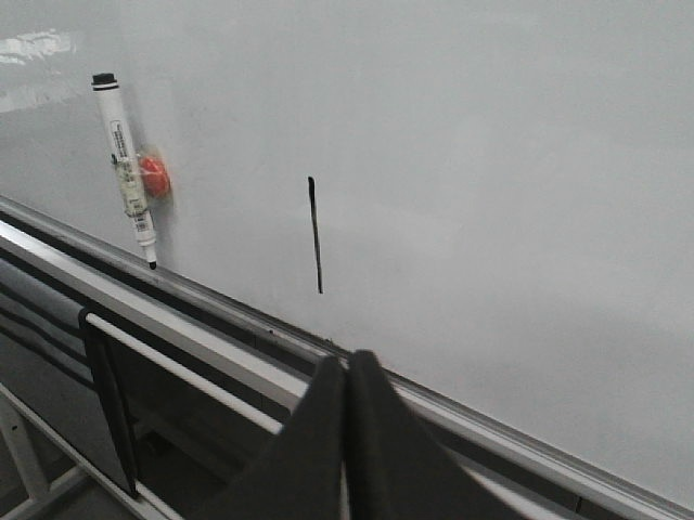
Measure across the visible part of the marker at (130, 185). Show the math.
Actual size ≈ 13.4 cm
Edge pixels: (102, 74), (152, 268)
Size in pixels = √((152 - 102)² + (268 - 74)²) = 200 px
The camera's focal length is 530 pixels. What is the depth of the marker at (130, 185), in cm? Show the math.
Depth = focal length × actual size / size in pixels = 530 × 13.4 / 200 = 35.5 cm
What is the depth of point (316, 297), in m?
0.32
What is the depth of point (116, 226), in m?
0.44
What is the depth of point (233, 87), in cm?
29.2
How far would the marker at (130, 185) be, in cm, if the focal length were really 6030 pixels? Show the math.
Depth = focal length × actual size / size in pixels = 6030 × 13.4 / 200 = 404.0 cm
